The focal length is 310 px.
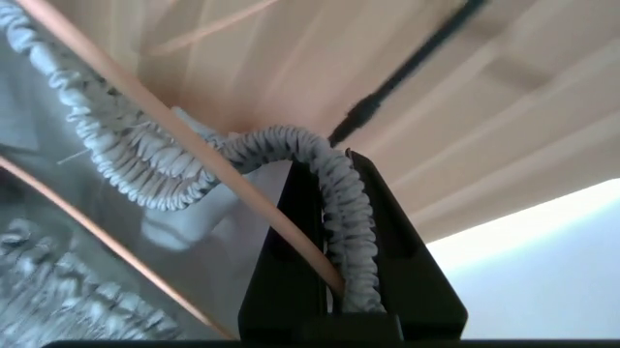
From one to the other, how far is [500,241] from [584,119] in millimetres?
465

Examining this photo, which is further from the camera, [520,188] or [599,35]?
[520,188]

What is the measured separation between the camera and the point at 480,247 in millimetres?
1025

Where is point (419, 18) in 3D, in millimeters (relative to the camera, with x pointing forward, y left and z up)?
(540, -196, 271)

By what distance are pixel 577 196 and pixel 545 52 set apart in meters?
0.497

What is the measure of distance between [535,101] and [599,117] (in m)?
0.139

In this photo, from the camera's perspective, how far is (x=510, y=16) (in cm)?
52.7

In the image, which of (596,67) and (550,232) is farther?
(550,232)

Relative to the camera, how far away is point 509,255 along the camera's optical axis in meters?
0.957

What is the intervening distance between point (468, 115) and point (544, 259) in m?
0.512

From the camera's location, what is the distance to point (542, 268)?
87.6 centimetres

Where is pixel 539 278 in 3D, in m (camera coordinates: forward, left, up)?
(0.879, -0.663, -0.301)

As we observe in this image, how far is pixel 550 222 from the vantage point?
0.883 meters

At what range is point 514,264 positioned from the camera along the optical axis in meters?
0.937

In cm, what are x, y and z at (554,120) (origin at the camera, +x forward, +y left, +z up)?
(67.6, -54.3, 11.8)

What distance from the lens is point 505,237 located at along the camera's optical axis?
975mm

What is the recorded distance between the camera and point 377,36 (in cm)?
57.5

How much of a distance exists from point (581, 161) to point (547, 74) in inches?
12.58

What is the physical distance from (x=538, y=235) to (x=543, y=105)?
0.447 metres

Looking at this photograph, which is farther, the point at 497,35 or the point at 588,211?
the point at 588,211

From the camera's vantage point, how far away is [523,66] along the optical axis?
59.4 centimetres
